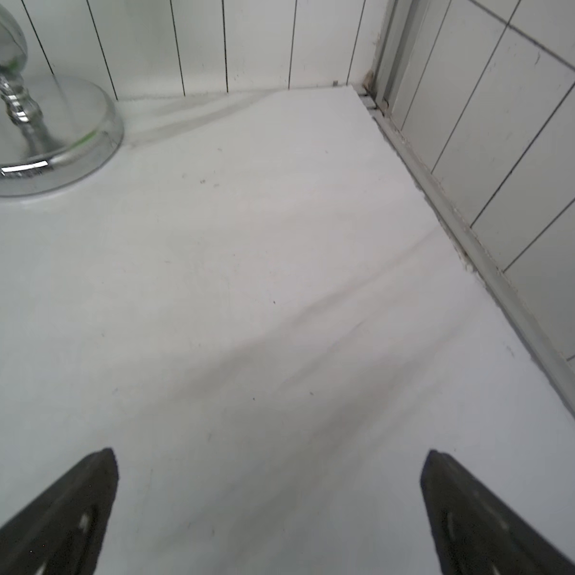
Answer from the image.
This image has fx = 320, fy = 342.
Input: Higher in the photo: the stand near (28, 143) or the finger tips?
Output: The stand near (28, 143).
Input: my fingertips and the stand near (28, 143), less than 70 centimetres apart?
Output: Yes.
